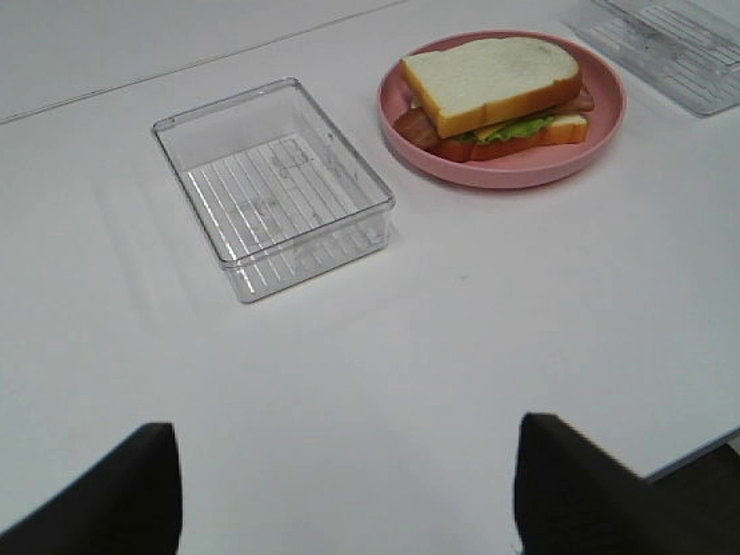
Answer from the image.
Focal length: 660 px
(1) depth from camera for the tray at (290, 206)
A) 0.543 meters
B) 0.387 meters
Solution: A
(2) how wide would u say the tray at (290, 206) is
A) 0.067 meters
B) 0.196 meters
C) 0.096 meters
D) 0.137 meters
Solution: D
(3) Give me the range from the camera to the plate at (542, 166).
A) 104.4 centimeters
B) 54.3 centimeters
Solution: B
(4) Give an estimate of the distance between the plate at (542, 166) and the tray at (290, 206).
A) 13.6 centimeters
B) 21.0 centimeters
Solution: B
